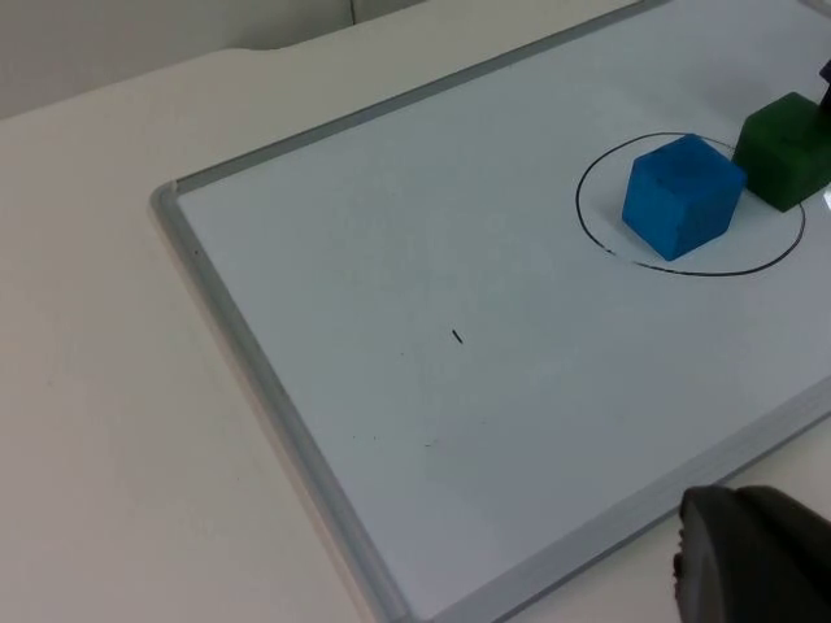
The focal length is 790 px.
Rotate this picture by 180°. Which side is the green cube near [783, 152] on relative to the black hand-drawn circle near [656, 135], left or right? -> left
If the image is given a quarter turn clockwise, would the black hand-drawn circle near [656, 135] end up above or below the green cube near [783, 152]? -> above
